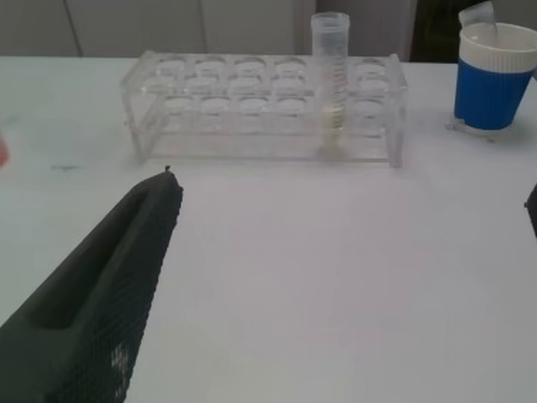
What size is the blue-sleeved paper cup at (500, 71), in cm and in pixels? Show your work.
Physical size ~ 10.1 cm
Edges: (495, 132), (504, 25)
Apparent size = sqrt((504 - 495)**2 + (132 - 25)**2) = 107 px
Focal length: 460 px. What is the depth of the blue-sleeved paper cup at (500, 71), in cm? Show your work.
Depth = focal length * physical size / apparent size = 460 * 10.1 / 107 = 43.4 cm
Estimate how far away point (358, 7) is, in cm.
119.4
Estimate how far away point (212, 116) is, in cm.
40.8
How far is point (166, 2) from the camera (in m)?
1.29
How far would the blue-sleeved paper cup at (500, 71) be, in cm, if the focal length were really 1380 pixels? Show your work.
Depth = focal length * physical size / apparent size = 1380 * 10.1 / 107 = 130.3 cm
